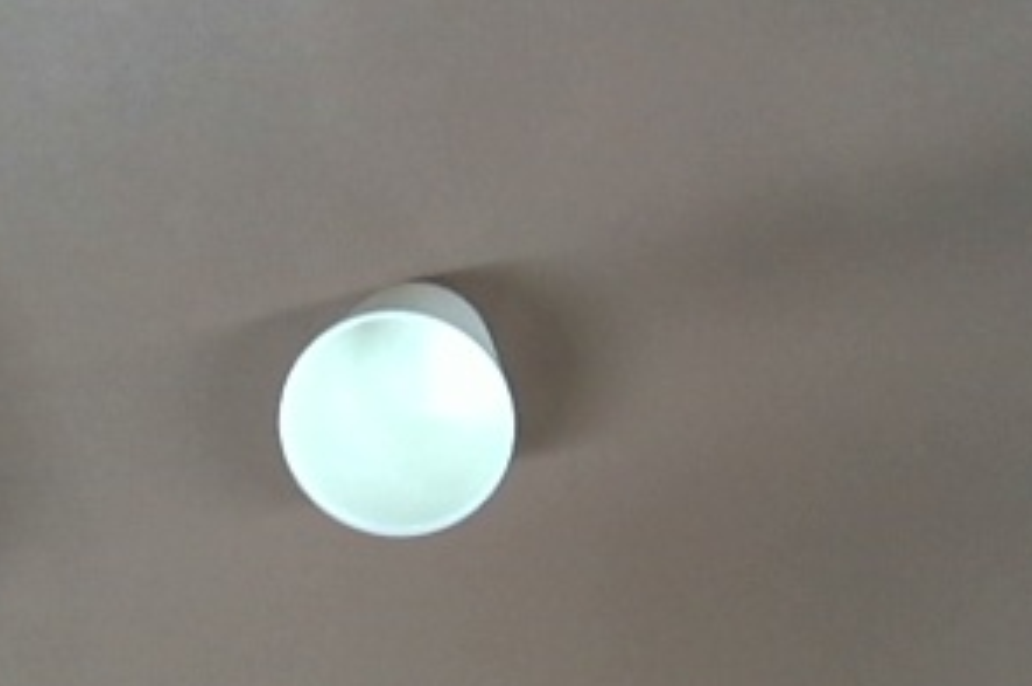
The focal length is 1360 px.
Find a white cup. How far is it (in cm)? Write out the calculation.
Location: (400, 425)
Opposite edges: (348, 317), (451, 524)
Span in the image = sqrt((451 - 348)**2 + (524 - 317)**2) = 231 px
Physical span ~ 7.7 cm
Depth = focal length * physical span / span in the image = 1360 * 7.7 / 231 = 45.3 cm
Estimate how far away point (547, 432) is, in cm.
53.0
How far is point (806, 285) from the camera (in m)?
0.51
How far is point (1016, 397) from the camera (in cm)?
51.8
